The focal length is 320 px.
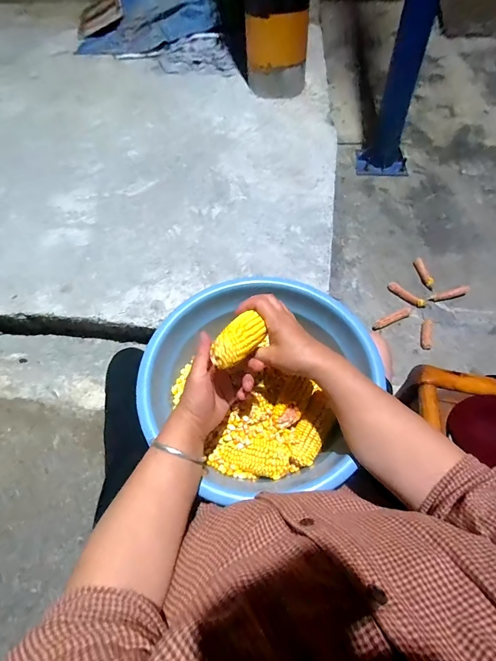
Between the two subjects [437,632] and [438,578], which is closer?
[437,632]

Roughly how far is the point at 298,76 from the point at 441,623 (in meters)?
2.294

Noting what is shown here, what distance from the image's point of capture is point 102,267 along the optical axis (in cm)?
124.1

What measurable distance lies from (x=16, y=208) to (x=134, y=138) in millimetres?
658

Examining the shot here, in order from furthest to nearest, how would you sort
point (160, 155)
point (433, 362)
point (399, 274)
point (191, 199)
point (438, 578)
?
point (160, 155) > point (191, 199) > point (399, 274) > point (433, 362) > point (438, 578)

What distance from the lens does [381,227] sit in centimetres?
149.1

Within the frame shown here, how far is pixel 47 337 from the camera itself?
1.227 m

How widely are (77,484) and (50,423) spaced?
24.3cm

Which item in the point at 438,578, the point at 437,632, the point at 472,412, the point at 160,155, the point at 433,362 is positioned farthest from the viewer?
the point at 160,155

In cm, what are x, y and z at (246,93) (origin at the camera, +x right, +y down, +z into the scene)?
(-0.4, -140.2, 196.4)

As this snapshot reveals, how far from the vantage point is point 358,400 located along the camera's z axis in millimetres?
379

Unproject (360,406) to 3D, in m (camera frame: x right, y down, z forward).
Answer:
(0.135, 0.092, 0.378)

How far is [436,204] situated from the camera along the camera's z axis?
1.579 meters

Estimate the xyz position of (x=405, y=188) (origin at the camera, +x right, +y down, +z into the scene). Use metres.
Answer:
(0.796, -0.712, 1.619)

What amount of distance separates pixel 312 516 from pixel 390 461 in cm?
12.1

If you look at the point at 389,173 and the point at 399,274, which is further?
the point at 389,173

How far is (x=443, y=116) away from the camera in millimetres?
1947

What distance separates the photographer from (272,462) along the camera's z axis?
0.457 meters

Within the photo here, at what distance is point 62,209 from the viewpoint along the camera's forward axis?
4.680ft

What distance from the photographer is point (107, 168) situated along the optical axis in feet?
5.026

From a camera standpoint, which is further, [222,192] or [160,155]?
[160,155]

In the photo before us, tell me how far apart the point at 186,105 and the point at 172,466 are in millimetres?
2107

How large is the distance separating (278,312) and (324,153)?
1.333 meters
